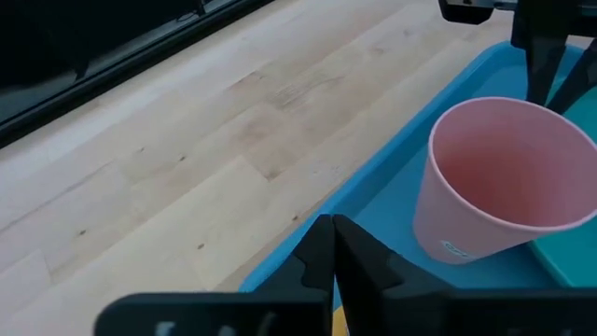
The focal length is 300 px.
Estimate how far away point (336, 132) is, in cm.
32.2
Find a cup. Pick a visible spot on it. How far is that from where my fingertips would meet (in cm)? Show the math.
Where the fingertips would meet: at (329, 223), depth ≈ 11.0 cm
Cup: at (508, 192), depth ≈ 20.2 cm
Ahead = object depth - fingertip depth = 20.2 - 11.0 = 9.2 cm
Right of the fingertips ≈ 13.0 cm
Down from the fingertips ≈ -0.4 cm
Total distance = √(ahead² + right² + down²) = √(9.2² + 13.0² + (-0.4)²) = 15.9 cm
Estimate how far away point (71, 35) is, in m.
0.387
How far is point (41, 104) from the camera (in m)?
0.364
